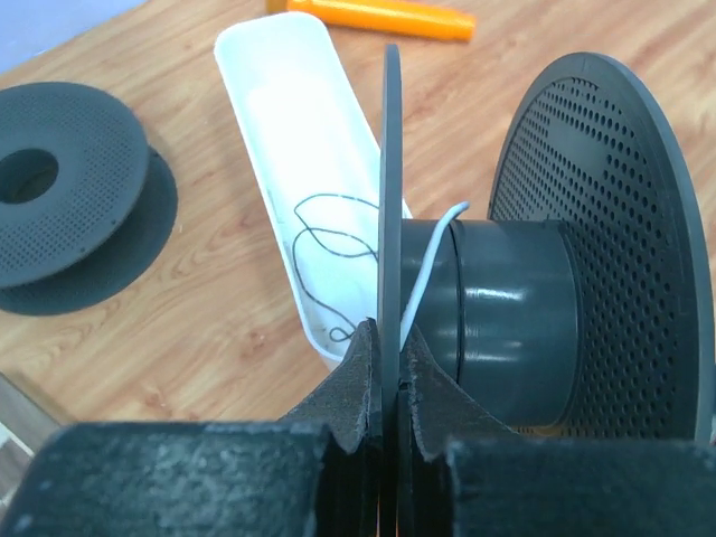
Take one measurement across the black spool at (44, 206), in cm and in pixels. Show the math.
True span ≈ 20.5 cm
Edge pixels: (44, 83), (44, 314)
Span in pixels = 314 - 83 = 231 px
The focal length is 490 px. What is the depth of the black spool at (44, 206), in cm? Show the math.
Distance = focal length * true span / span in pixels = 490 * 20.5 / 231 = 43.5 cm
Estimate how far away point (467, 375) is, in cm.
15.2
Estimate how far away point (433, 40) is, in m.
0.55
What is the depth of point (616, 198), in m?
0.14
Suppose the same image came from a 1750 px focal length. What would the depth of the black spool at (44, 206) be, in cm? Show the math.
Distance = focal length * true span / span in pixels = 1750 * 20.5 / 231 = 155.3 cm
